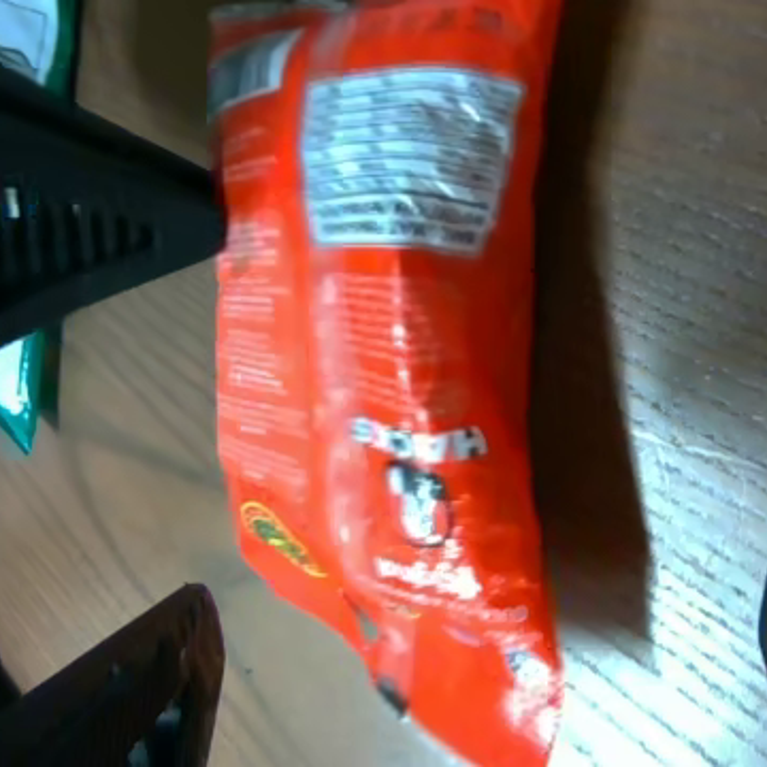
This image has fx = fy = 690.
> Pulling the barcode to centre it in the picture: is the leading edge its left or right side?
right
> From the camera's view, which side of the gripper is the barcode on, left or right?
left
